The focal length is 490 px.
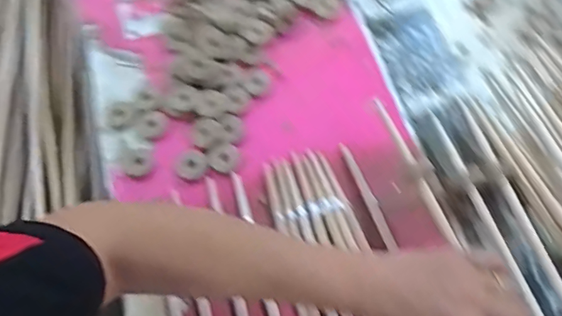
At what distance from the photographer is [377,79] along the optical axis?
59.2 cm

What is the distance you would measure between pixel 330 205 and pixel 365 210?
0.124ft

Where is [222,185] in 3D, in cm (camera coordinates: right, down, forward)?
(-6.4, 3.0, 54.4)

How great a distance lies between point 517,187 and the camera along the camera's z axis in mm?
495

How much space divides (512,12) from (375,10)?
0.173m

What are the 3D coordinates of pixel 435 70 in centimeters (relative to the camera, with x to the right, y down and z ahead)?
(19.1, -10.8, 59.3)

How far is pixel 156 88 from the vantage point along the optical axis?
1.976 feet

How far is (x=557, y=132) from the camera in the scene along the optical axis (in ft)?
1.757

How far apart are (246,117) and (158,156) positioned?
0.369 ft

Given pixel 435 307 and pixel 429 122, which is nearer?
pixel 435 307

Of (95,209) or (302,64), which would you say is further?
(302,64)

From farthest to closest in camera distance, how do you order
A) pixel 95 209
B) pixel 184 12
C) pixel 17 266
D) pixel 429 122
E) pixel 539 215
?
1. pixel 184 12
2. pixel 429 122
3. pixel 539 215
4. pixel 95 209
5. pixel 17 266

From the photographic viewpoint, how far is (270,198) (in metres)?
0.532

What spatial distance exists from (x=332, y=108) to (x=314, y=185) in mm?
111

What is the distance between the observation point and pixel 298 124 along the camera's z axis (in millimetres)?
585

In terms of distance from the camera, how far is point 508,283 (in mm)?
394

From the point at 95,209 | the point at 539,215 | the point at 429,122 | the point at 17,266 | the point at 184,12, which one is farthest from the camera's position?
the point at 184,12

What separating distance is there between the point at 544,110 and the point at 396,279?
0.997ft

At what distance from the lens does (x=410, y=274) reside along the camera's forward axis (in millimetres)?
398

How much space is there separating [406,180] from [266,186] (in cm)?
15.4

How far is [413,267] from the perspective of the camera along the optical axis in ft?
1.320

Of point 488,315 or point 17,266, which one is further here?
point 488,315

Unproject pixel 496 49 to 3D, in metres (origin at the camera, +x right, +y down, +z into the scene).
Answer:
(0.267, -0.134, 0.592)
